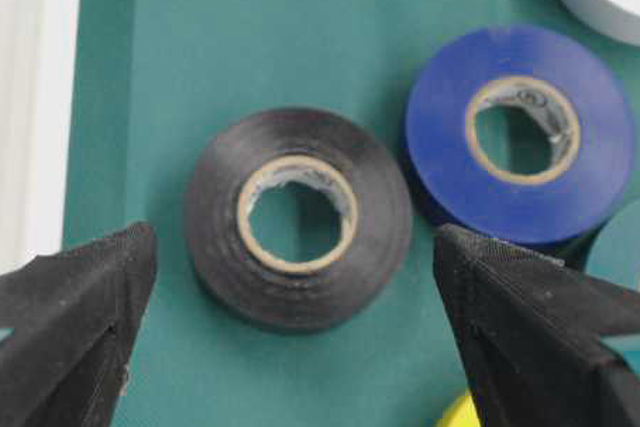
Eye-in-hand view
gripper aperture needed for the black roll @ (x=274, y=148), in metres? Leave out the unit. 0.069
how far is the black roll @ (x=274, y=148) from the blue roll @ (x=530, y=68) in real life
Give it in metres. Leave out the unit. 0.090
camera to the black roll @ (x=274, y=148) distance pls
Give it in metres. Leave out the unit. 0.281
